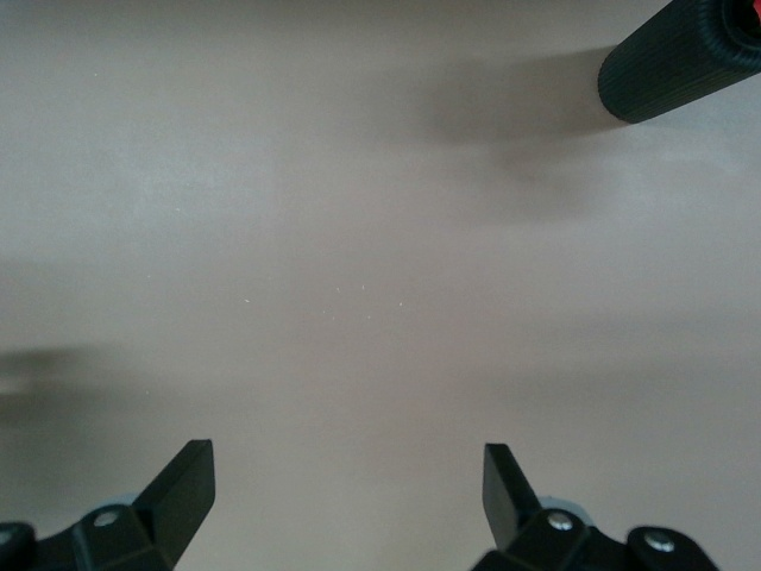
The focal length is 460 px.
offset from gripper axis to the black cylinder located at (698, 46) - Right: 27.9 centimetres, then up: 23.6 centimetres.
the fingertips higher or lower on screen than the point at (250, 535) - Higher.
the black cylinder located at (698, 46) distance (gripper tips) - 44.2 centimetres.
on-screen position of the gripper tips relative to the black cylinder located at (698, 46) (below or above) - Below.
